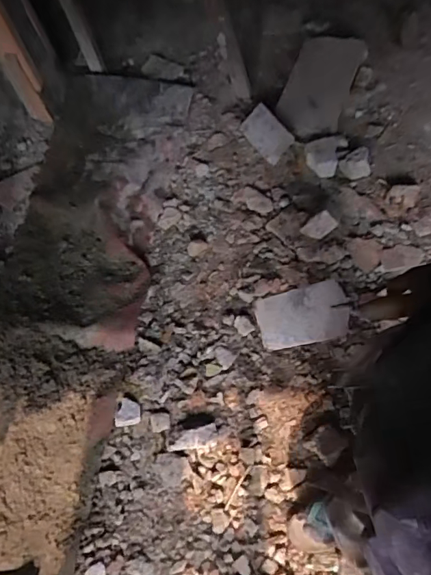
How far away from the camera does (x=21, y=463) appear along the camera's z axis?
4.254ft

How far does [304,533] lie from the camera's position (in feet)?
3.747

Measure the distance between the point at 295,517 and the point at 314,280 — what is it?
0.747m

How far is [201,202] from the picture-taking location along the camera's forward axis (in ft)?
5.955

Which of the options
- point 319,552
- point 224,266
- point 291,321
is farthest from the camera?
point 224,266

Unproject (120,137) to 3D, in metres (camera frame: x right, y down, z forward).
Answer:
(-0.395, -0.620, 1.943)

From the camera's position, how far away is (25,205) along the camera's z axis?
176.7 cm

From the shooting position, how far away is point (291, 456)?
4.226 feet

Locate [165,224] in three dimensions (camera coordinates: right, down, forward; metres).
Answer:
(-0.187, -0.239, 1.769)

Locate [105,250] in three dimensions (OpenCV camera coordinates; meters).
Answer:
(-0.399, -0.135, 1.690)

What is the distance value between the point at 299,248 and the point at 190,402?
664 millimetres

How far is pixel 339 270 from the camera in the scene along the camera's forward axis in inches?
62.48

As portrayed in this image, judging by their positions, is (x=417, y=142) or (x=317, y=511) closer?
(x=317, y=511)

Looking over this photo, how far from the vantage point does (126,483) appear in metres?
1.289

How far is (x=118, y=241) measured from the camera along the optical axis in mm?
1667

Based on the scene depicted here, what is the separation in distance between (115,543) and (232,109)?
5.410ft

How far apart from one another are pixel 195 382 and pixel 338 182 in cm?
93.6

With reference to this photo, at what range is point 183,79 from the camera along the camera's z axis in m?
2.070

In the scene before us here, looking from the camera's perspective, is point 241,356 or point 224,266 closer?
point 241,356

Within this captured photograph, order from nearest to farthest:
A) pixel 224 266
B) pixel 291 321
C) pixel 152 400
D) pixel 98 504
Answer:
pixel 291 321, pixel 98 504, pixel 152 400, pixel 224 266

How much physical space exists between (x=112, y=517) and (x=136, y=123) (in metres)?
1.478

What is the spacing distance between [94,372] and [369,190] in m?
1.163

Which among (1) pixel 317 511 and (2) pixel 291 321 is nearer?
(2) pixel 291 321
